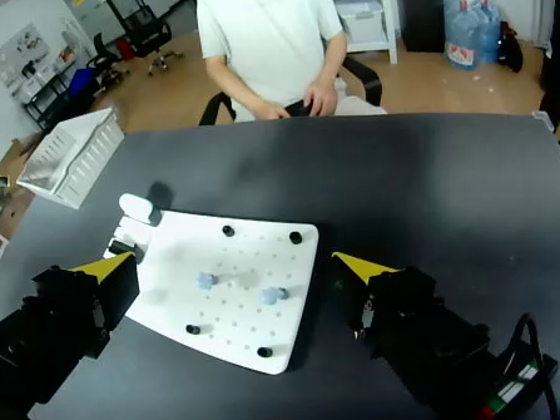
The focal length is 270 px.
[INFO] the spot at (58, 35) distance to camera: 8 feet
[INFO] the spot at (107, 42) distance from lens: 11 feet
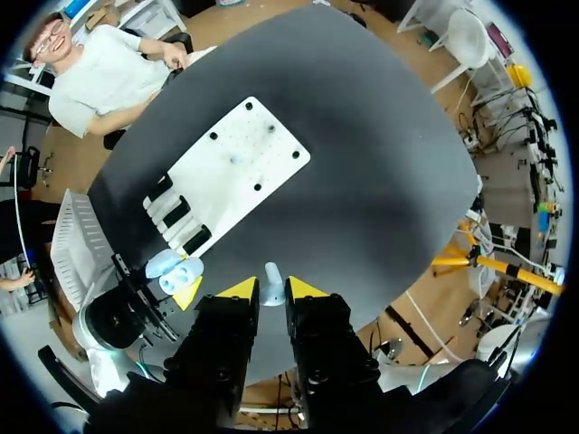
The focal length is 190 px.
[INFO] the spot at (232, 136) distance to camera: 1 foot
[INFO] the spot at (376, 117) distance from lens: 1 foot
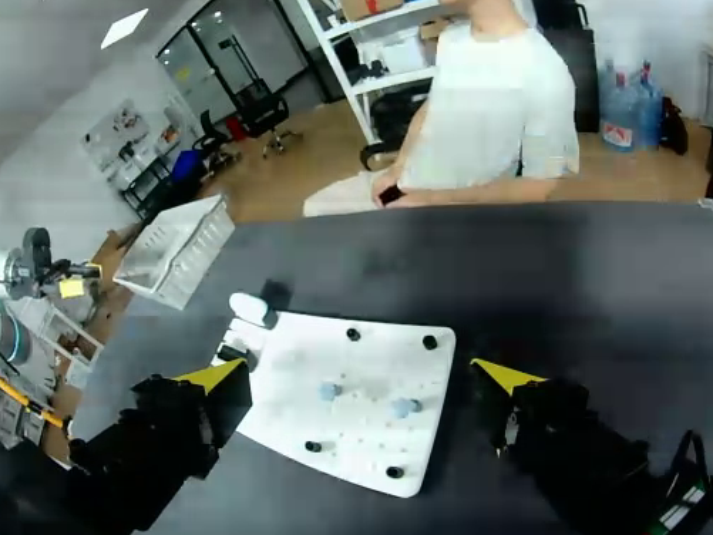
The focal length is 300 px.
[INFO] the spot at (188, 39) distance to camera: 10 feet
